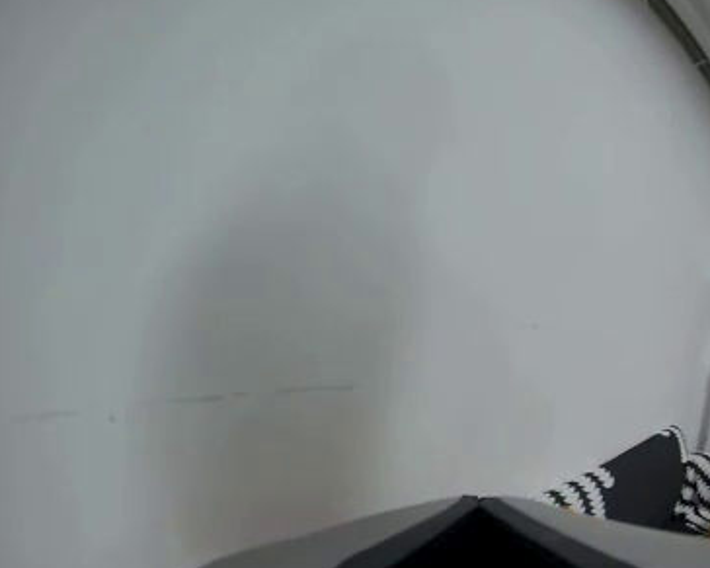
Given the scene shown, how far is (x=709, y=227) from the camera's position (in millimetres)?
670

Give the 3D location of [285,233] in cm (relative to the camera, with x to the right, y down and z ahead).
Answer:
(-8.7, -6.3, 39.0)

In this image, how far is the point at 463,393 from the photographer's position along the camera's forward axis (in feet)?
1.326

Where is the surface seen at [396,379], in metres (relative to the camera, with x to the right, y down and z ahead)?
(0.054, 0.131, 0.391)

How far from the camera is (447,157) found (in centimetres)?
44.3

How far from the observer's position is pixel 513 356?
42.8cm

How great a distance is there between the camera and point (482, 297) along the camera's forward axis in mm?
429

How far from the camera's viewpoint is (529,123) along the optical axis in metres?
0.487

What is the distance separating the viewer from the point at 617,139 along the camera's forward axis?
54.9 centimetres

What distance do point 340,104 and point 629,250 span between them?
69.6 centimetres

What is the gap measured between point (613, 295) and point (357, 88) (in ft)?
2.135

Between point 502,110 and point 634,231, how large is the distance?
0.468 meters

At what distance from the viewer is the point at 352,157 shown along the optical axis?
1.366 feet

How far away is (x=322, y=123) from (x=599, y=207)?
22.77 inches

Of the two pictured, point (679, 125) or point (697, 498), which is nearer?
point (697, 498)

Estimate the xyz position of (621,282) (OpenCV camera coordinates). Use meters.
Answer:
(0.602, -0.037, 0.503)

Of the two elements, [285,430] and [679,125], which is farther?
[679,125]

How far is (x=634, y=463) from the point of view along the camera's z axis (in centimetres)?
41.7

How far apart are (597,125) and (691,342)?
83.6 cm

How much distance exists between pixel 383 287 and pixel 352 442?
0.703 ft
